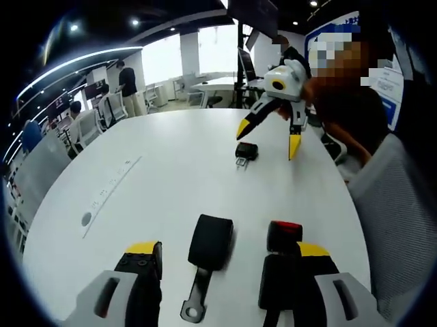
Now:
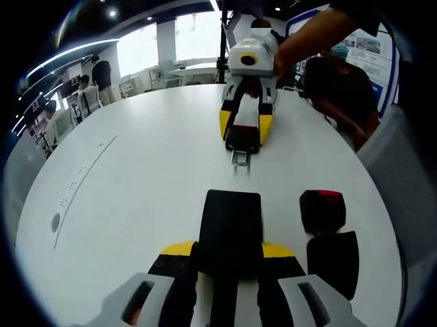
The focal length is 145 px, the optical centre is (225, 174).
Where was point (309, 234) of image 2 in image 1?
[269, 251]
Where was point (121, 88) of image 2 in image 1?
[146, 96]
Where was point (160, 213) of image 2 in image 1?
[171, 223]
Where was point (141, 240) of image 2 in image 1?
[157, 239]
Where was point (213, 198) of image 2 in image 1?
[202, 221]
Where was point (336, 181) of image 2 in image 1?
[311, 213]
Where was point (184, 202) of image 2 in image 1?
[188, 218]
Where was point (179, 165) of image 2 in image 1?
[188, 190]
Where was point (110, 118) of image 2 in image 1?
[135, 135]
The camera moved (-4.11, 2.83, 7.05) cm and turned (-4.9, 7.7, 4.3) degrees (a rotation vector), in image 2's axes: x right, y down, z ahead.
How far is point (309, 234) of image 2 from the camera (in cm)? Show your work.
Same point in image 1: (269, 251)
Lens distortion: too large to triangulate
Depth ≈ 12.5 cm
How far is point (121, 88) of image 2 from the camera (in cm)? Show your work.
Same point in image 1: (146, 96)
Lens distortion: too large to triangulate
Depth ≈ 277.0 cm
